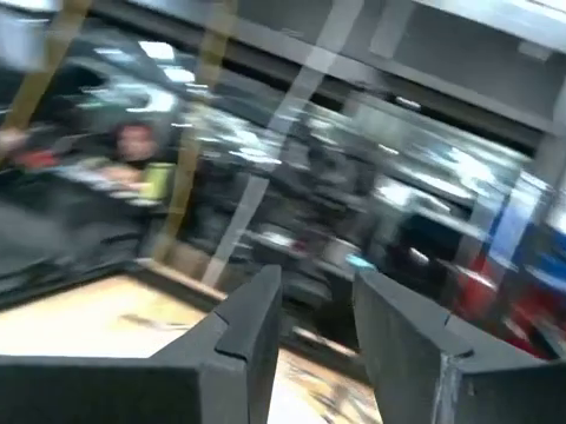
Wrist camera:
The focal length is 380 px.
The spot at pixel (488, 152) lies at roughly 3.171 meters from the camera.
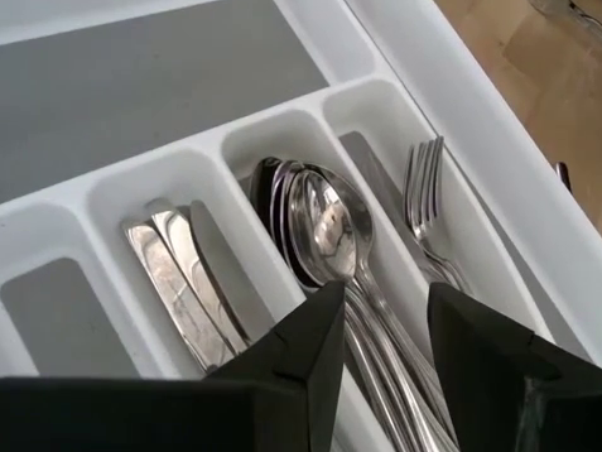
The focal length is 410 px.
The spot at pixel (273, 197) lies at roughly 0.200 meters from the camera.
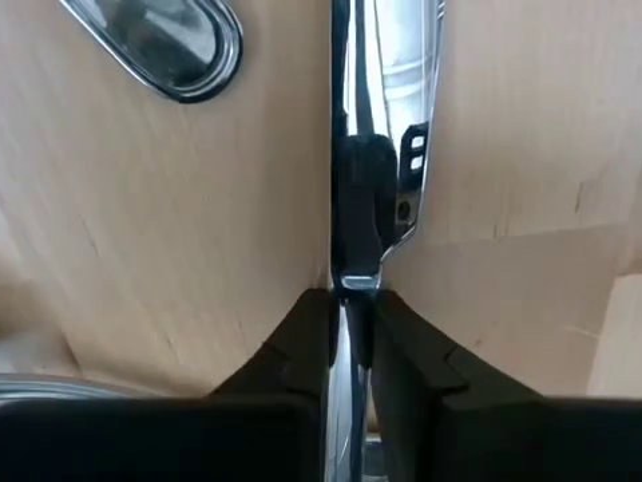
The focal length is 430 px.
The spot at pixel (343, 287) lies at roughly 0.096 meters from the camera.
